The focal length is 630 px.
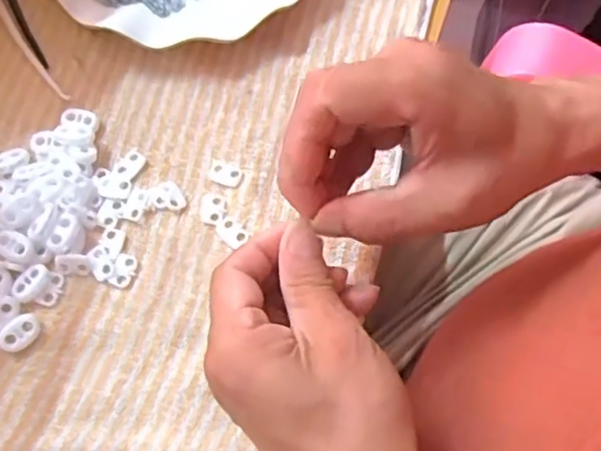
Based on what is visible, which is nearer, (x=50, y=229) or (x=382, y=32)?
(x=50, y=229)

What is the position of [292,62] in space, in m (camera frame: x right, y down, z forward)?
(-0.005, -0.101, 0.398)

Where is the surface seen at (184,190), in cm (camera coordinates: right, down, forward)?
(-6.7, -2.0, 36.4)

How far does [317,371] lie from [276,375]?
0.62 inches

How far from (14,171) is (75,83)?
0.070 meters

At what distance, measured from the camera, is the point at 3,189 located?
347 millimetres

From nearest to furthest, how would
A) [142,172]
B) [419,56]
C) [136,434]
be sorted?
1. [419,56]
2. [136,434]
3. [142,172]

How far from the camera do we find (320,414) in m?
0.232

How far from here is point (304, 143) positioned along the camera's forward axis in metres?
0.257

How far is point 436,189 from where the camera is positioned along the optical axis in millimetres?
260

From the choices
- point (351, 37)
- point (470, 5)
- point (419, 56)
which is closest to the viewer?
point (419, 56)

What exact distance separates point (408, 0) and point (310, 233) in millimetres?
226

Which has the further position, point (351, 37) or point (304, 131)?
point (351, 37)

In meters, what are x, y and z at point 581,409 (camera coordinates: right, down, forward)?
(0.108, 0.071, 0.250)

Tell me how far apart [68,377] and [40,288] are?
0.163 ft

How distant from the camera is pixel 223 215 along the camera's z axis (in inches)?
14.03

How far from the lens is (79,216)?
1.107ft

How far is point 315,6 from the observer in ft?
1.356

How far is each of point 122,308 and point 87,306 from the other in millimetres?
19

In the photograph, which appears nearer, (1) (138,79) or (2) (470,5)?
(1) (138,79)

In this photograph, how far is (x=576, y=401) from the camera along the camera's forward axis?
0.253 meters

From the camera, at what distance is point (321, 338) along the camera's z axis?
9.86 inches
